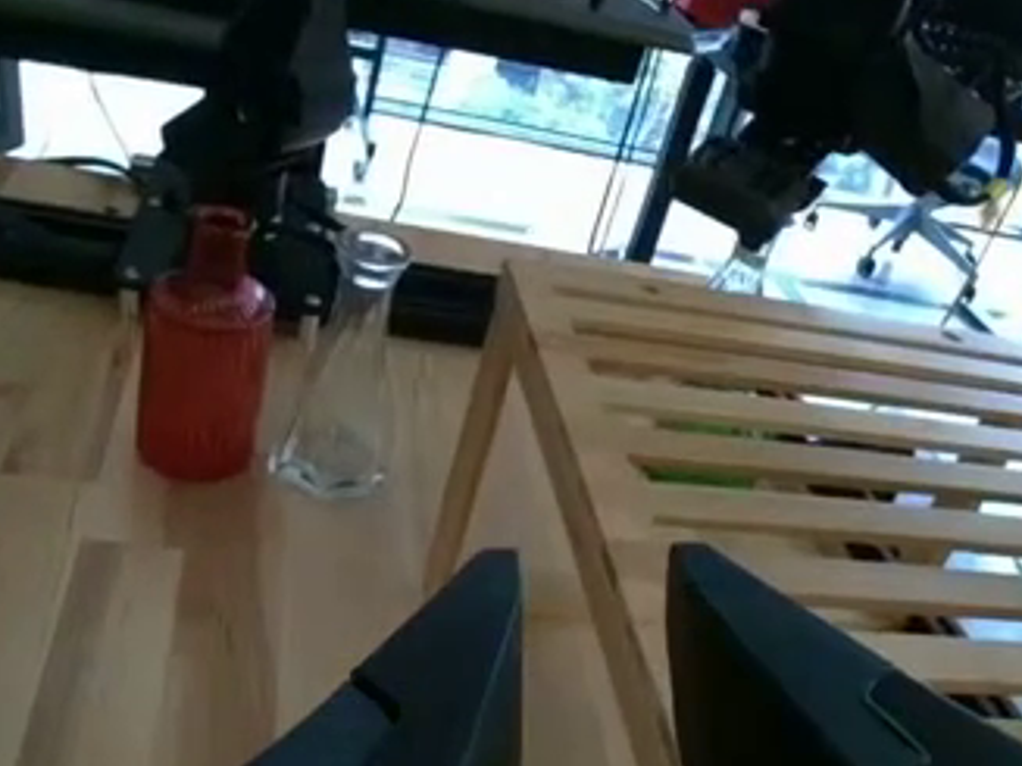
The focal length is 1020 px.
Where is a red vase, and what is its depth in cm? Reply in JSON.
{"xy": [207, 317], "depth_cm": 46.0}
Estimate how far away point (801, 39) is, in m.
0.450
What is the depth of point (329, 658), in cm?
42.3
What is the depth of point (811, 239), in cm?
348.5
